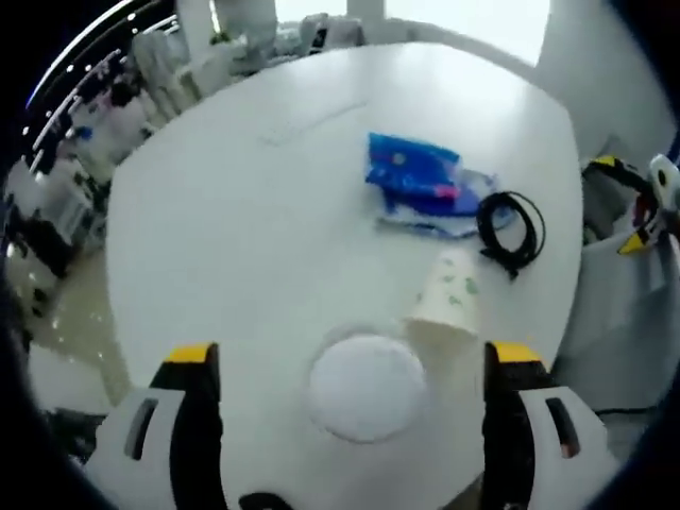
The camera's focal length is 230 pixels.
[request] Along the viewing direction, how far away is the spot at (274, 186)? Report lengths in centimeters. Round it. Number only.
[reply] 32
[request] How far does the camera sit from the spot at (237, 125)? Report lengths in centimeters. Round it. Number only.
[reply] 44
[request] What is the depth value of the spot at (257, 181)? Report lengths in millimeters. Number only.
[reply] 330
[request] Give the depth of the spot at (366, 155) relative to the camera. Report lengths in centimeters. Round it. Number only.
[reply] 35
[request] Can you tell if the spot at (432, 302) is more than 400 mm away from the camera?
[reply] No.
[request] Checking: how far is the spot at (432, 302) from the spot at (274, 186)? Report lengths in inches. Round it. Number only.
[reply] 11
